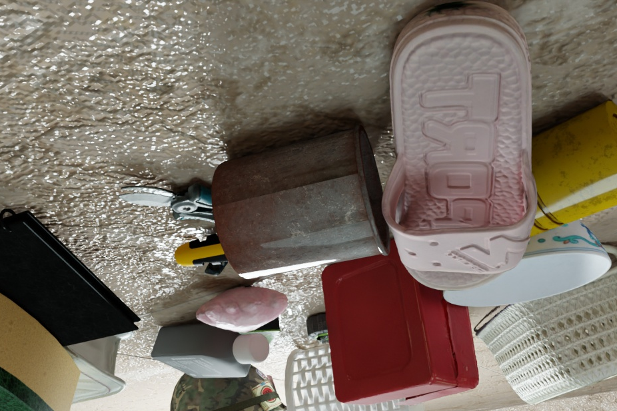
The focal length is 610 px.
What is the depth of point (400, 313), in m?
0.580
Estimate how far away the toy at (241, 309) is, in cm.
70.9
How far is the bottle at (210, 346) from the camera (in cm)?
79.9
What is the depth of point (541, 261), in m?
0.530
